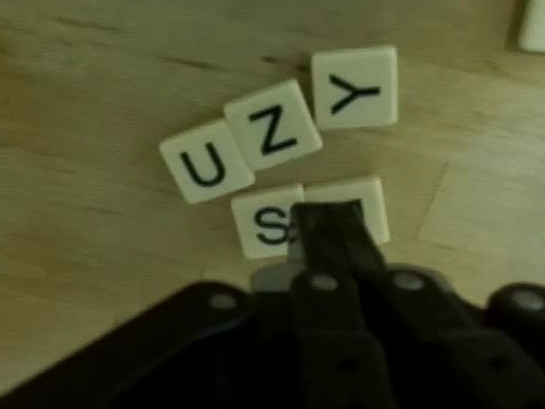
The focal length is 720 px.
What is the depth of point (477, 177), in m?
0.18
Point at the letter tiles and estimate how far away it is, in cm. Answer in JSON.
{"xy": [272, 125], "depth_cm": 17.3}
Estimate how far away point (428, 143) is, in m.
0.18
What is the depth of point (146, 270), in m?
0.20
